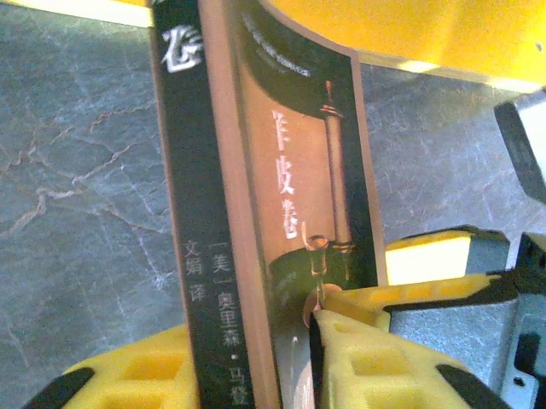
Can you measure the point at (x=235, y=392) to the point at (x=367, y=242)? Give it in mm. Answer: Straight line: 118 millimetres.
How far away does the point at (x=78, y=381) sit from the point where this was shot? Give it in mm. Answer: Roughly 60 millimetres.
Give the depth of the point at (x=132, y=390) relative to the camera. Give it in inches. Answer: Roughly 2.3 inches from the viewpoint.
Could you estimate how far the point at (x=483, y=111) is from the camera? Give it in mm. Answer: 264 millimetres.
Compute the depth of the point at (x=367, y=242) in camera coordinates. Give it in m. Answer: The depth is 0.164 metres.
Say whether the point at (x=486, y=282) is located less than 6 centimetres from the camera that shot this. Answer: No.
